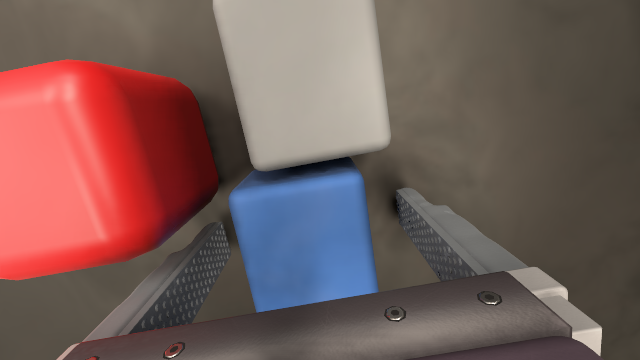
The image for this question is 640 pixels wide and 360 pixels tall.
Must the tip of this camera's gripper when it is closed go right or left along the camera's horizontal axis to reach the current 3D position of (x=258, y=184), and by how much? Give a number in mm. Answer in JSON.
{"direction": "left", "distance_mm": 24}

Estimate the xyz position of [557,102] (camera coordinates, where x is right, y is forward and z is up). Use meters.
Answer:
(0.144, 0.174, 0.047)

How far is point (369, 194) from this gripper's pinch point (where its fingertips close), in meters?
0.042

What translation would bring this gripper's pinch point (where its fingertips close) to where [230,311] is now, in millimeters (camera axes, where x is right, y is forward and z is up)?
(-60, 25, -68)

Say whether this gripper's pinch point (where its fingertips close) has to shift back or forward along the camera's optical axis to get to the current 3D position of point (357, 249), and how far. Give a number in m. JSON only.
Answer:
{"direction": "back", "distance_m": 0.047}

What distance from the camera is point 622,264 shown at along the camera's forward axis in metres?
0.202

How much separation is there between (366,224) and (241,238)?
5.9cm

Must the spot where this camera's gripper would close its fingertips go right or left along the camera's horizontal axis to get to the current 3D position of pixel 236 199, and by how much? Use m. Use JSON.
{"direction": "left", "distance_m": 0.033}

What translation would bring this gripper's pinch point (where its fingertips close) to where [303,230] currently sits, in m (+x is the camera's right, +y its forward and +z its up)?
(-0.002, -0.050, 0.004)

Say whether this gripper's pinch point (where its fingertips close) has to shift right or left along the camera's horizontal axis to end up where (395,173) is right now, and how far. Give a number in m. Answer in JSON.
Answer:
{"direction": "right", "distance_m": 0.054}

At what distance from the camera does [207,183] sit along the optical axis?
0.499ft

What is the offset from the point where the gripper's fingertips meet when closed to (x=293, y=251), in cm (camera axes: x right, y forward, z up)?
(-0.7, -4.7, -0.7)

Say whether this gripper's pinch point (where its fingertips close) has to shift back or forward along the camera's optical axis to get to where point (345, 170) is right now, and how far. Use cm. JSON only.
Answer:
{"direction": "back", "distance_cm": 5.0}

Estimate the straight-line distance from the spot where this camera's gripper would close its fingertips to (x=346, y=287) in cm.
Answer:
5.3

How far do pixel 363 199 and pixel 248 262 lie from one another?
0.207ft

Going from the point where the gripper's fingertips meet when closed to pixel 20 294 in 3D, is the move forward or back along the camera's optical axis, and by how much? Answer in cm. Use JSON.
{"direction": "forward", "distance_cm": 2.0}

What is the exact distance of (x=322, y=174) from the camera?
133 mm

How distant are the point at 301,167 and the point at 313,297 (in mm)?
67

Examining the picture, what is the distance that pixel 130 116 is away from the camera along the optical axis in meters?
0.101

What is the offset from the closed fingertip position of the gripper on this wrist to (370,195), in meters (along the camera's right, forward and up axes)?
(0.038, 0.004, 0.017)
